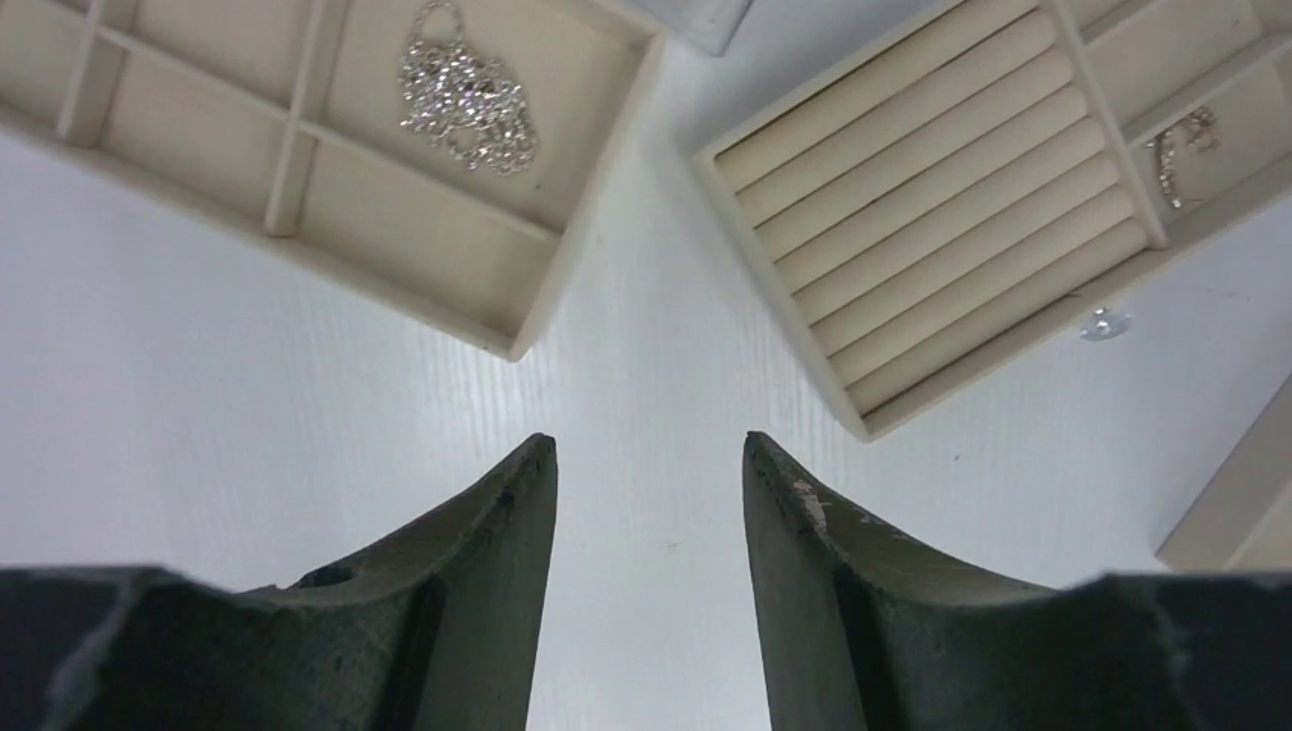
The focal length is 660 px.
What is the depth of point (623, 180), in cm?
26.5
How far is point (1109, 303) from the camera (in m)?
0.263
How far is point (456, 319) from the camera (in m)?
0.259
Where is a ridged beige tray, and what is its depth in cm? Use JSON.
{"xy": [939, 197], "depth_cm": 25.9}
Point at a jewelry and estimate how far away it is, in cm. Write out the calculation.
Pixel: (463, 95)
Endpoints: (408, 41), (516, 171)
Apparent size = √((516 − 408)² + (171 − 41)²) = 169 px
Physical size ≈ 6.2 cm
Depth = focal length × physical size / apparent size = 660 × 6.2 / 169 = 24.2 cm
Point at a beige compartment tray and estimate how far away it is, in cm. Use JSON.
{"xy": [235, 95], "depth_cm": 24.2}
